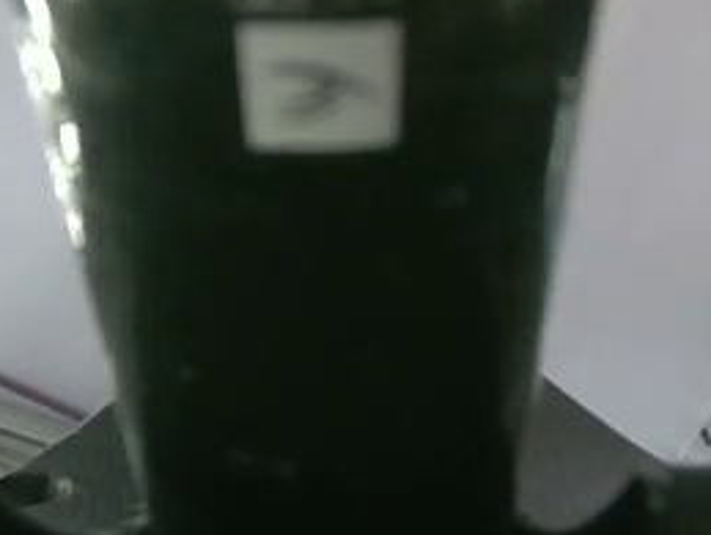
The spot at pixel (15, 465) appears at a camera distance of 95.2 cm.
Relative to the camera, the spot at pixel (608, 83) sits at a depth of 79.8 cm.
Comparing the spot at pixel (665, 69) and the spot at pixel (676, 360), the smaller distance from the camera belongs to the spot at pixel (665, 69).
A straight line from the spot at pixel (690, 369) to the spot at pixel (15, 465) would be 58.5 cm long.
